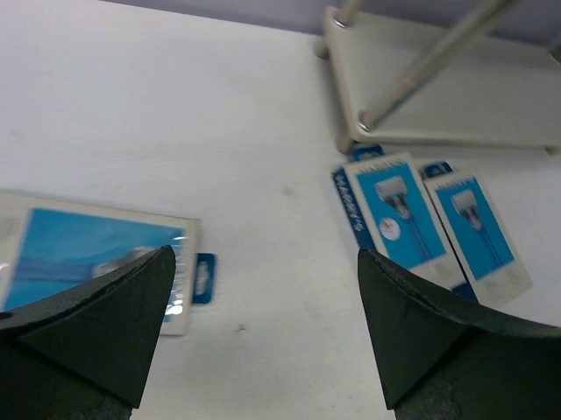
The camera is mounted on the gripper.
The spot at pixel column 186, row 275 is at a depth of 329 millimetres.
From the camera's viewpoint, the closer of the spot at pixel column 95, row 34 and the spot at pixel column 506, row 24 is the spot at pixel column 95, row 34.
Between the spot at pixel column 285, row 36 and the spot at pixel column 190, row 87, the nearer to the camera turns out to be the spot at pixel column 190, row 87.
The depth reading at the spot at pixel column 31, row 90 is 364 millimetres.
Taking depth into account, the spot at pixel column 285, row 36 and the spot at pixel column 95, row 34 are 255 millimetres apart.
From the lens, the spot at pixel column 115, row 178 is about 367 millimetres away.
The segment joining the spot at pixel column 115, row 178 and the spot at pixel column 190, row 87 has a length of 150 millimetres.
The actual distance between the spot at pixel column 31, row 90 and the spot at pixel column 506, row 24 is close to 705 millimetres.
